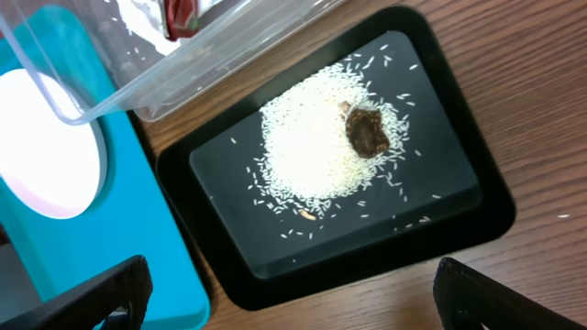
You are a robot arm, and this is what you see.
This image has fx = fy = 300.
(1) Can you estimate how wide the black tray actually is? Answer in cm.
Solution: about 27.8 centimeters
(2) At what distance from the camera does the black tray appear? Answer in cm.
Solution: about 33.1 centimeters
